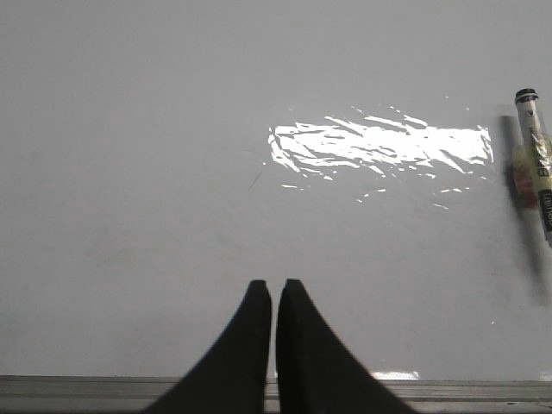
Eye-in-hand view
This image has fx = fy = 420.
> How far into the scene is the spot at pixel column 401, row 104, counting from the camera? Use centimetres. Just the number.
32.1
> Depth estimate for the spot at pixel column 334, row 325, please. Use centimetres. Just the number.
25.3
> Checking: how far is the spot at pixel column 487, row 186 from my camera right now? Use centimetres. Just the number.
29.8
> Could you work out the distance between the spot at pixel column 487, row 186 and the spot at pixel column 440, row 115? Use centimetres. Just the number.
6.3
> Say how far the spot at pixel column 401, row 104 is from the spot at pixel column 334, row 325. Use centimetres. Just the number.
17.0
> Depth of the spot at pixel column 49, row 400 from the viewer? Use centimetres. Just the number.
22.5
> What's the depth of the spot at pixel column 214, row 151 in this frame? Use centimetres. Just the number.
29.6
